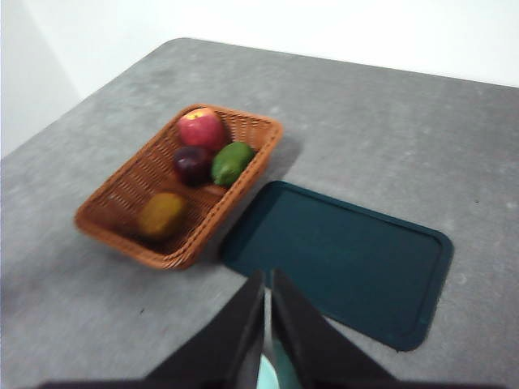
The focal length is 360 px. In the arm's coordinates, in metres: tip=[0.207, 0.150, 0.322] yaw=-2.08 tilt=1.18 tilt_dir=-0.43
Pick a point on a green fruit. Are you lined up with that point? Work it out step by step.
Green fruit: pixel (233, 160)
Going straight down, the gripper lands: below the image
Offset right in the image ≈ -0.090 m
Offset up in the image ≈ 0.342 m
Image right, in the arm's axes = (cos(yaw), sin(yaw)) = (cos(-2.08), sin(-2.08)) = (-0.487, -0.873)
Image up, in the arm's axes = (-sin(yaw), cos(yaw)) = (0.873, -0.487)
Move = offset right × image right + offset up × image up = -0.090 × (-0.487, -0.873) + 0.342 × (0.873, -0.487) = (0.342, -0.088) m
Target = tip + move = (0.207, 0.150) + (0.342, -0.088) = (0.549, 0.062) m
Distance to move = √(0.342² + (-0.088)²) = 0.353 m
Lined up (within 0.02 m)? 0.353 ≥ 0.02, so no
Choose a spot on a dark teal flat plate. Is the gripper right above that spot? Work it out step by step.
Dark teal flat plate: pixel (340, 259)
Going straight down, the gripper lands: below the image
Offset right in the image ≈ 0.039 m
Offset up in the image ≈ 0.204 m
Image right, in the arm's axes = (cos(yaw), sin(yaw)) = (cos(-2.08), sin(-2.08)) = (-0.487, -0.873)
Image up, in the arm's axes = (-sin(yaw), cos(yaw)) = (0.873, -0.487)
Move = offset right × image right + offset up × image up = 0.039 × (-0.487, -0.873) + 0.204 × (0.873, -0.487) = (0.159, -0.133) m
Target = tip + move = (0.207, 0.150) + (0.159, -0.133) = (0.366, 0.017) m
Distance to move = √(0.159² + (-0.133)²) = 0.207 m
Lined up (within 0.02 m)? 0.207 ≥ 0.02, so no
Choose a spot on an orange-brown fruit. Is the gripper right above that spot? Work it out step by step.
Orange-brown fruit: pixel (160, 212)
Going straight down, the gripper lands: below the image
Offset right in the image ≈ -0.184 m
Offset up in the image ≈ 0.260 m
Image right, in the arm's axes = (cos(yaw), sin(yaw)) = (cos(-2.08), sin(-2.08)) = (-0.487, -0.873)
Image up, in the arm's axes = (-sin(yaw), cos(yaw)) = (0.873, -0.487)
Move = offset right × image right + offset up × image up = -0.184 × (-0.487, -0.873) + 0.260 × (0.873, -0.487) = (0.317, 0.034) m
Target = tip + move = (0.207, 0.150) + (0.317, 0.034) = (0.524, 0.184) m
Distance to move = √(0.317² + 0.034²) = 0.319 m
Lined up (within 0.02 m)? 0.319 ≥ 0.02, so no
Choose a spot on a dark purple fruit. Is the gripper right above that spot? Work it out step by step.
Dark purple fruit: pixel (193, 162)
Going straight down, the gripper lands: below the image
Offset right in the image ≈ -0.150 m
Offset up in the image ≈ 0.346 m
Image right, in the arm's axes = (cos(yaw), sin(yaw)) = (cos(-2.08), sin(-2.08)) = (-0.487, -0.873)
Image up, in the arm's axes = (-sin(yaw), cos(yaw)) = (0.873, -0.487)
Move = offset right × image right + offset up × image up = -0.150 × (-0.487, -0.873) + 0.346 × (0.873, -0.487) = (0.375, -0.038) m
Target = tip + move = (0.207, 0.150) + (0.375, -0.038) = (0.582, 0.112) m
Distance to move = √(0.375² + (-0.038)²) = 0.377 m
Lined up (within 0.02 m)? 0.377 ≥ 0.02, so no
